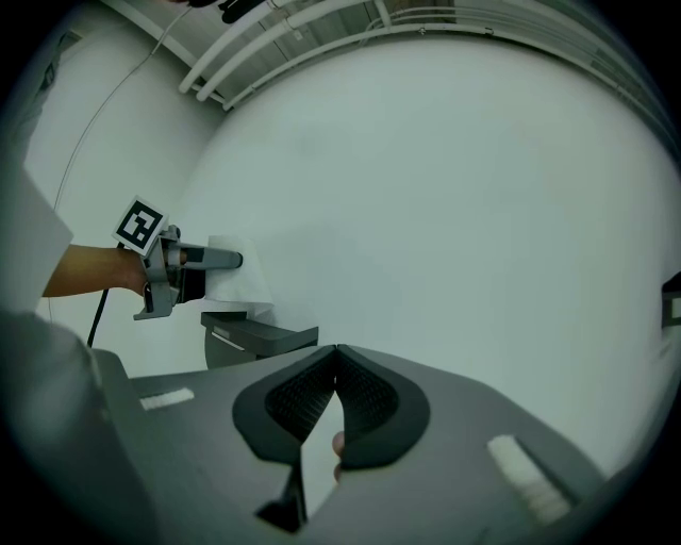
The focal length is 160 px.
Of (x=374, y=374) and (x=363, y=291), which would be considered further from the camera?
(x=363, y=291)

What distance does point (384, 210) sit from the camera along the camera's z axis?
0.810 ft

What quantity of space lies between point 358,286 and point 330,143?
336 millimetres

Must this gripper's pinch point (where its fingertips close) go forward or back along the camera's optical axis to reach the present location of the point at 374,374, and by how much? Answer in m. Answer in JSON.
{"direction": "back", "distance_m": 0.039}

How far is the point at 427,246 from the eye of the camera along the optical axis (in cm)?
21.7

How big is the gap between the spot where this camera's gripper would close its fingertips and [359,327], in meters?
0.144

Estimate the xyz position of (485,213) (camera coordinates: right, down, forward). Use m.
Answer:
(0.229, -0.088, 0.194)

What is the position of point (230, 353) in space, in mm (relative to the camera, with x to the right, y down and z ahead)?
(-176, 135, 210)

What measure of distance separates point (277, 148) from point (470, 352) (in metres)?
0.646

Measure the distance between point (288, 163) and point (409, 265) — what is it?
0.383m

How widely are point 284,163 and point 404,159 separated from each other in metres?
0.304

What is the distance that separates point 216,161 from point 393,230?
2.860 ft

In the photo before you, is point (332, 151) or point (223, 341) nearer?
point (223, 341)

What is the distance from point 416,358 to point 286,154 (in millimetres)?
540

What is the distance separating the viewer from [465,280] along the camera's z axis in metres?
0.195

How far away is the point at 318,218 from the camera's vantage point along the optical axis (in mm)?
295

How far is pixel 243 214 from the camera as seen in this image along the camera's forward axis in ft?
1.294

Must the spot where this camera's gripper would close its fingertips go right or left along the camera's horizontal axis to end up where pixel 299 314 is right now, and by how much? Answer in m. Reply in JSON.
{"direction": "left", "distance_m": 0.067}

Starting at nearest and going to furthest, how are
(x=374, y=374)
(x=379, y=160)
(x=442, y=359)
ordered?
1. (x=374, y=374)
2. (x=442, y=359)
3. (x=379, y=160)

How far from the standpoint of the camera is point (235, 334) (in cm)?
20.4

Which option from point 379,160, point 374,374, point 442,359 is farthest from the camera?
point 379,160

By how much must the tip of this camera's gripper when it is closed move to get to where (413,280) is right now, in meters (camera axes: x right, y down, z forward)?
(0.112, -0.037, 0.112)

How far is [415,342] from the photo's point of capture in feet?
0.682

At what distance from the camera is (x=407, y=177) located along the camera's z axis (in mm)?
238

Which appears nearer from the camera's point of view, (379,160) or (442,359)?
(442,359)

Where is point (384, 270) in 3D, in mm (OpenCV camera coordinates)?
(67, 2, 236)

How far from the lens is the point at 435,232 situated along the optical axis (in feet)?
0.702
